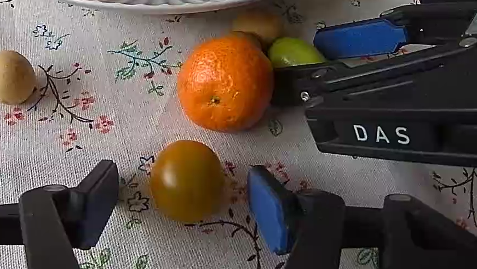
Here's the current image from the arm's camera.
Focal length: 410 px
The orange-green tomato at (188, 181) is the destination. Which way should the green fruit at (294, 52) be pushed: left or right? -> left
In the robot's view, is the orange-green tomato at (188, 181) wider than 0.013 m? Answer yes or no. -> yes
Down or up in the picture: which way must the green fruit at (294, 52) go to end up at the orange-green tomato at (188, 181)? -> down
